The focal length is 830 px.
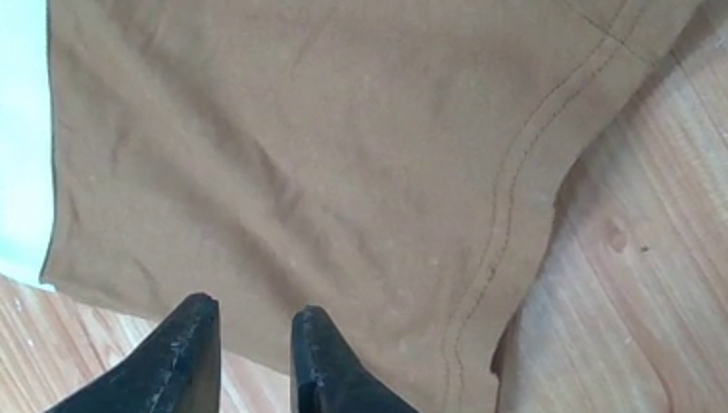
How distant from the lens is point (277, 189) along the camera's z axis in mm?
275

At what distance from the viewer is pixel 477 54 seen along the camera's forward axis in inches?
9.54

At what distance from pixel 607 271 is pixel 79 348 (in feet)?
0.661

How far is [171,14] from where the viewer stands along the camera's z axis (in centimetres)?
27.8

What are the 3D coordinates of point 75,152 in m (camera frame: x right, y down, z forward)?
(-0.109, -0.020, 0.302)

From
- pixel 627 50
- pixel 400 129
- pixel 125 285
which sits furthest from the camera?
pixel 125 285

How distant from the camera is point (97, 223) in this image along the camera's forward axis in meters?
0.305

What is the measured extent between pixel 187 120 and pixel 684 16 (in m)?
0.158

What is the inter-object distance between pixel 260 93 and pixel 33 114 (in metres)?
0.099

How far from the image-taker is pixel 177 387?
0.101m

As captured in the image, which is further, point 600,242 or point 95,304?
point 95,304

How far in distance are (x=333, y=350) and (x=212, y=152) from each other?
0.581ft

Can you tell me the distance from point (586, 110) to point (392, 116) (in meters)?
0.056

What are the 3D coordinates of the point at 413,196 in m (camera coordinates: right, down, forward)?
(0.015, -0.003, 0.258)

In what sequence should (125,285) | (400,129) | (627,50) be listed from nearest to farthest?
(627,50)
(400,129)
(125,285)

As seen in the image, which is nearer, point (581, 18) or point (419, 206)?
point (581, 18)

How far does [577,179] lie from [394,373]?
86 mm

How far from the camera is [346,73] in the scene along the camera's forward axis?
0.259 m

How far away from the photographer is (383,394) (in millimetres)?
99

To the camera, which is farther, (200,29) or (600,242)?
(200,29)

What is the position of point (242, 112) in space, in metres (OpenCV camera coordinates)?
(-0.041, -0.032, 0.275)

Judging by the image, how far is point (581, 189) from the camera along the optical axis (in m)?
0.243

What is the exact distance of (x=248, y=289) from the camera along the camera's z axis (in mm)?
284
